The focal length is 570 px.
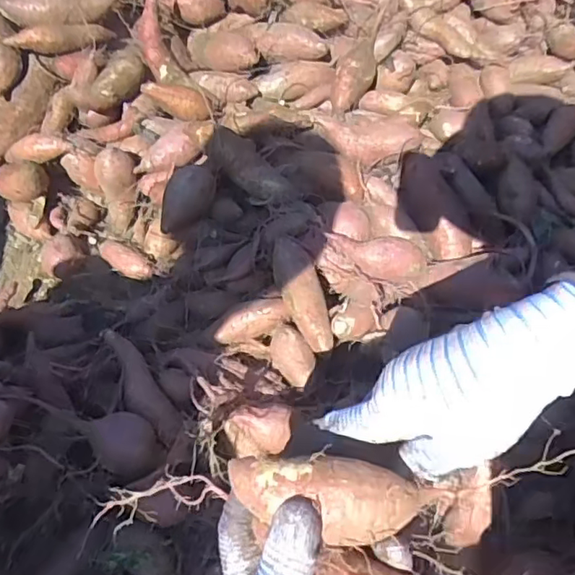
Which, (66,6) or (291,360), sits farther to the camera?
(66,6)

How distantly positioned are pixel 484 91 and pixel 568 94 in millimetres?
117

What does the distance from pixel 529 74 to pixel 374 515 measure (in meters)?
0.787

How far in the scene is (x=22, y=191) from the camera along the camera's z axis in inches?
26.85

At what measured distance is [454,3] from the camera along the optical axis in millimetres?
963

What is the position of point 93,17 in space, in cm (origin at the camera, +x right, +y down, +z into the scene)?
(-25.1, -34.8, 71.4)

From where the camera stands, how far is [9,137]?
69.3 cm

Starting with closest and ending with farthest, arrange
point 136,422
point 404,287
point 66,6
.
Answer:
point 136,422
point 404,287
point 66,6

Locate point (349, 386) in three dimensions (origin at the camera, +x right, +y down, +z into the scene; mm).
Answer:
(56, 90, 530)

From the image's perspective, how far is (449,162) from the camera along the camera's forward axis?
2.245 feet

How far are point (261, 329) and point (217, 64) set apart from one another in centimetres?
41.6

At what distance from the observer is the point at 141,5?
747 mm

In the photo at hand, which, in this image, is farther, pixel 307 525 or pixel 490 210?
pixel 490 210

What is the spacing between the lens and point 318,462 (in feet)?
0.920

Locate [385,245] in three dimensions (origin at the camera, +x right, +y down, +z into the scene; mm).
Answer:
(98, -43, 575)

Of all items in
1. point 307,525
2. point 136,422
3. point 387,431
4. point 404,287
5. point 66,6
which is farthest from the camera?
point 66,6

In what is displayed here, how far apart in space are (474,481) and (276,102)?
0.641 metres

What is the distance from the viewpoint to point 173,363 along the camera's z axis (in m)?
0.556

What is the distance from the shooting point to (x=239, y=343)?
23.41 inches

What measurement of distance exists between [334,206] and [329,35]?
13.11 inches

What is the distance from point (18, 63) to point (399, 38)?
0.516 metres

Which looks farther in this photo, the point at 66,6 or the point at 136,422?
the point at 66,6

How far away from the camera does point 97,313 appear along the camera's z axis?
610 mm
